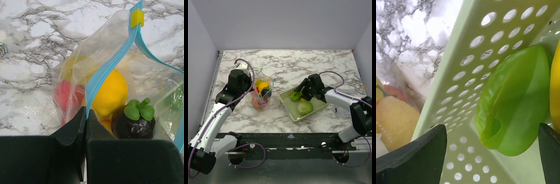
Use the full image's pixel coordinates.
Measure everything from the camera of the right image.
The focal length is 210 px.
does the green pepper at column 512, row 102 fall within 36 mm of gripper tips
Yes.
